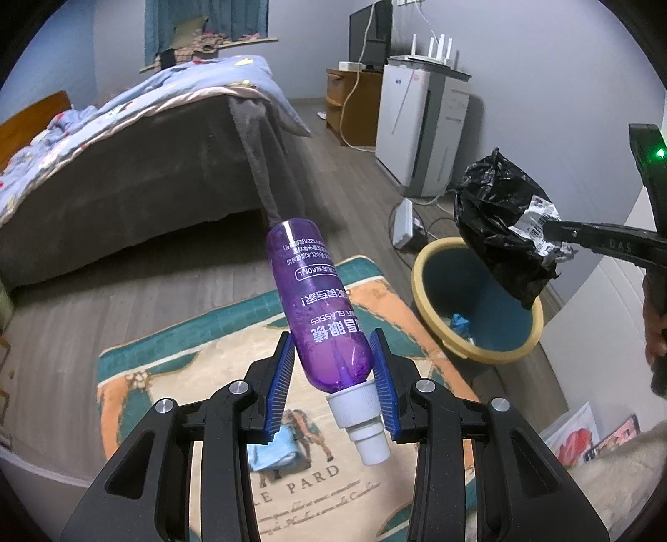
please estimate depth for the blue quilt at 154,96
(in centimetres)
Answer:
44.9 cm
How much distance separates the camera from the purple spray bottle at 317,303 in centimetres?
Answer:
11.1 cm
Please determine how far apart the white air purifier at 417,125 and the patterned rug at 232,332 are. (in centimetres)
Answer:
93.5 cm
